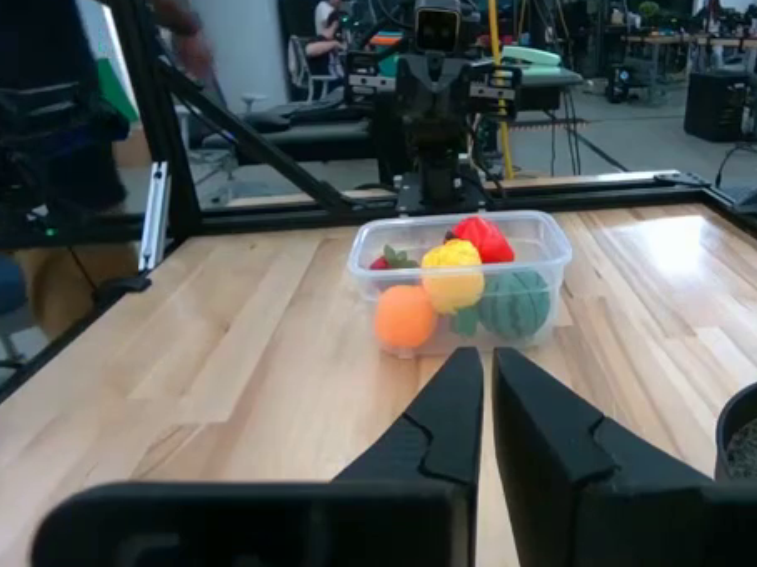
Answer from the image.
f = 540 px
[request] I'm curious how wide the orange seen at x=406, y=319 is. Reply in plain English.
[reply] My estimate is 0.047 m.
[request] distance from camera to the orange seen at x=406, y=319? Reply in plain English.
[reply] Maybe 0.420 m.
